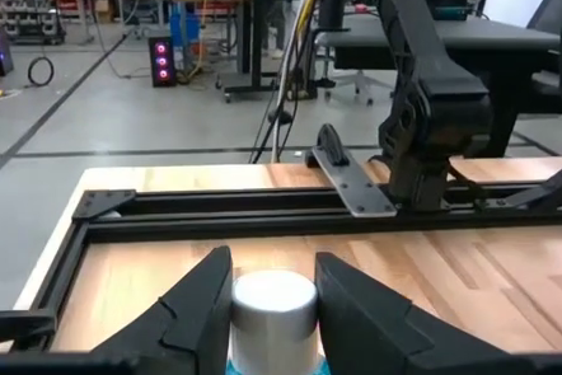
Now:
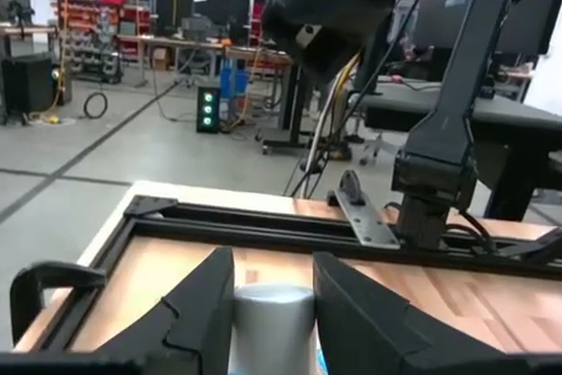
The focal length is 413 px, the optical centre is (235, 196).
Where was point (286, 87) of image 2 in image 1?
[241, 26]
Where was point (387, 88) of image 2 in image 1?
[353, 21]
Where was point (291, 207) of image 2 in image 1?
[267, 178]
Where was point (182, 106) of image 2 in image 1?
[134, 60]
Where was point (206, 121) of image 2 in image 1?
[162, 74]
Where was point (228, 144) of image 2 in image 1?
[188, 96]
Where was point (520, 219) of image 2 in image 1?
[504, 151]
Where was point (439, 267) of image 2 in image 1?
[440, 229]
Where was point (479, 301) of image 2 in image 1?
[492, 266]
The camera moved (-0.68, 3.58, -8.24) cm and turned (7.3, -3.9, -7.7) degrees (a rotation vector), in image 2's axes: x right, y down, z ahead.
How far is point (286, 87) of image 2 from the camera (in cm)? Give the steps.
Same point in image 1: (241, 26)
Lens distortion: small
With the camera's turn undone = (241, 26) rotated by (-7.3, 3.9, 7.7) degrees = (287, 88)
Parallax in x = 287 - 286 = 1 px, too small to triangulate
Estimated depth: about 373.0 cm
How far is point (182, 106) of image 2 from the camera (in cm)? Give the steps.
Same point in image 1: (134, 60)
Lens distortion: small
With the camera's turn undone = (134, 60) rotated by (-7.3, 3.9, 7.7) degrees = (181, 108)
Parallax in y = 108 - 106 = 2 px, too small to triangulate
Estimated depth: about 507.0 cm
